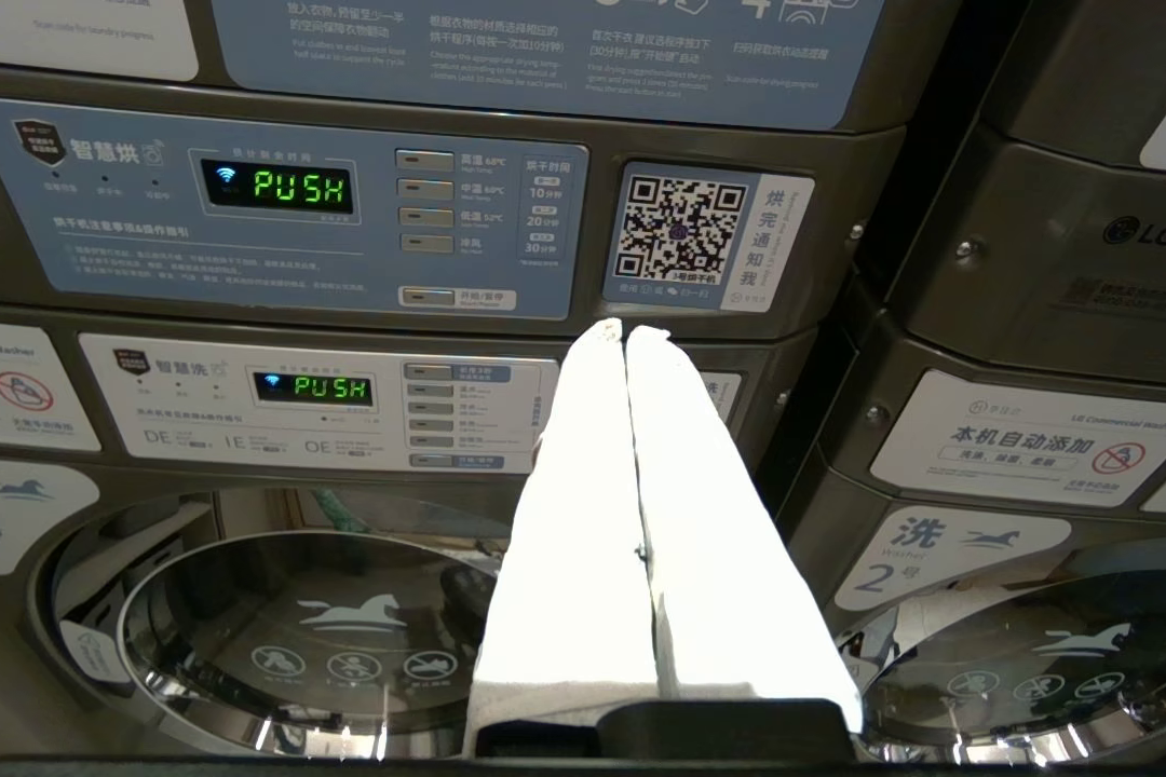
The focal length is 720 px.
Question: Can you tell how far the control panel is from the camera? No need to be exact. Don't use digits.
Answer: Thirty-five centimetres.

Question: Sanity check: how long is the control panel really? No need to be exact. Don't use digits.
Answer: Twenty-eight centimetres.

